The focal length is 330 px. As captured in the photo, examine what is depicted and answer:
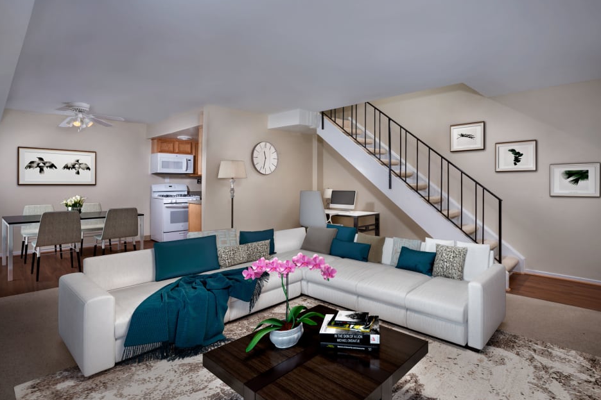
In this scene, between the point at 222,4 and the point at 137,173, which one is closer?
the point at 222,4

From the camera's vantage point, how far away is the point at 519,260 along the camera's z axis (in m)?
4.83

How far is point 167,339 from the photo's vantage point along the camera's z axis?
94.9 inches

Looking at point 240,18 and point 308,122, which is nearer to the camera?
point 240,18

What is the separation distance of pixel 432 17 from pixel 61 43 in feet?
10.4

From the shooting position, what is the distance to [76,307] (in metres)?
2.24

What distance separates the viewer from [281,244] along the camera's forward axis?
4.16 meters

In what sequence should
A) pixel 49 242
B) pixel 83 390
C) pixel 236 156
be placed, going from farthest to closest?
1. pixel 236 156
2. pixel 49 242
3. pixel 83 390

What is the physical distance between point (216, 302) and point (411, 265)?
6.29 feet

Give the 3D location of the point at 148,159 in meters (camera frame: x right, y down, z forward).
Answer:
(-3.33, -0.88, 7.22)

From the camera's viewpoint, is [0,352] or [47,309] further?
[47,309]

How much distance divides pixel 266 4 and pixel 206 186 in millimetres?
3354

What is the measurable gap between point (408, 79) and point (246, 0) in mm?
2443

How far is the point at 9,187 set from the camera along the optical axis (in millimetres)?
5657

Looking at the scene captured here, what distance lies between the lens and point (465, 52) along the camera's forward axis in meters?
3.21

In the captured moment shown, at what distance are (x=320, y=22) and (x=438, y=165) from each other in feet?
12.7

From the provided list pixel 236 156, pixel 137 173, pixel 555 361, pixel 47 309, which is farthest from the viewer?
pixel 137 173

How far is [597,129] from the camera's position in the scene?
4250mm

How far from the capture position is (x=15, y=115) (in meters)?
5.65

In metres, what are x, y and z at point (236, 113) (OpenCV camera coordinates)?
(-1.08, -1.46, 5.57)

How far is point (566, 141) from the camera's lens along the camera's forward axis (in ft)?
14.6

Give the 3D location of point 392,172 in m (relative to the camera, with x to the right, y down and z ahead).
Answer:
(1.40, -0.42, 5.07)

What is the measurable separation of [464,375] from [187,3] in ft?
10.3
